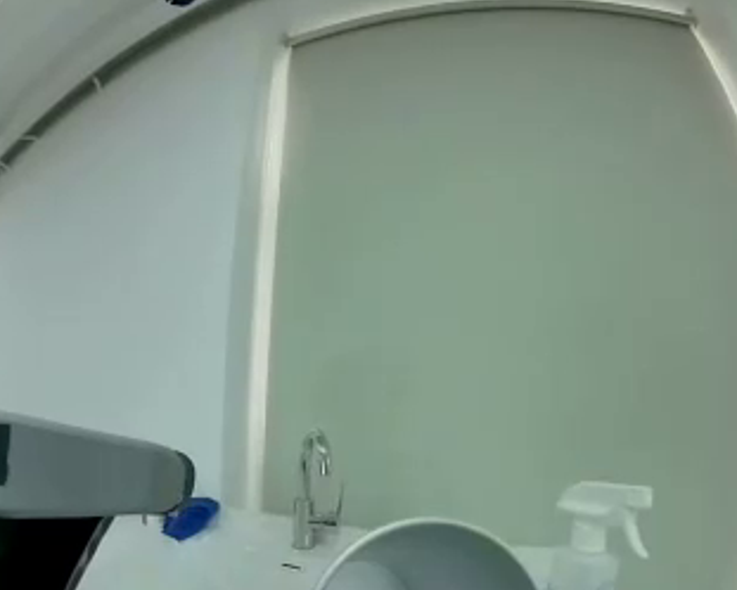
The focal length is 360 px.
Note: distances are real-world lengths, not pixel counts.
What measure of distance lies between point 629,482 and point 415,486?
559mm

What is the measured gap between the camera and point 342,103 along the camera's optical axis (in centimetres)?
130.7

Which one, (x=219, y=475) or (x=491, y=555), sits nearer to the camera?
(x=491, y=555)

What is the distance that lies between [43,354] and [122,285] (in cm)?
50.6

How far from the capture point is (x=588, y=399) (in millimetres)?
822

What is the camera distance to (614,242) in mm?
945

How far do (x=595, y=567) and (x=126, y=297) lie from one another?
1.263m

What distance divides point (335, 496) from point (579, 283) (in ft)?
2.698

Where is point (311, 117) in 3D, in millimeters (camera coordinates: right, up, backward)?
(-187, 654, -1320)

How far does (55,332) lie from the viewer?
1058 millimetres

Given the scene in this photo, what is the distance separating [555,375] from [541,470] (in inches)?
9.45

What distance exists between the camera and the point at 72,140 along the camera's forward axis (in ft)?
4.881

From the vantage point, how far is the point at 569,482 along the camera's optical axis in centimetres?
75.9

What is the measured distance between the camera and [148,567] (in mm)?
444

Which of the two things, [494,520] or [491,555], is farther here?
[494,520]

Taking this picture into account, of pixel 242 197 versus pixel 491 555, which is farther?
pixel 242 197

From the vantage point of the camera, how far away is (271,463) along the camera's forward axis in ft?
2.991

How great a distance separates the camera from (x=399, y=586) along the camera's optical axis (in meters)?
0.107

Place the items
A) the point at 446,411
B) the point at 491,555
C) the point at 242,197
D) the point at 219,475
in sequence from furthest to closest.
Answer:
the point at 242,197 > the point at 446,411 > the point at 219,475 > the point at 491,555

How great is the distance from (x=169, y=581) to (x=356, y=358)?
709 mm

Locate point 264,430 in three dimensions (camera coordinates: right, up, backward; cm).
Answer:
(-30.4, -38.4, -95.1)

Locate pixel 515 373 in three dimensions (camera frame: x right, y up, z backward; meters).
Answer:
(0.377, -0.180, -0.878)

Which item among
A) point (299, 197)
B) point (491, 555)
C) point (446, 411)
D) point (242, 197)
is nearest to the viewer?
point (491, 555)
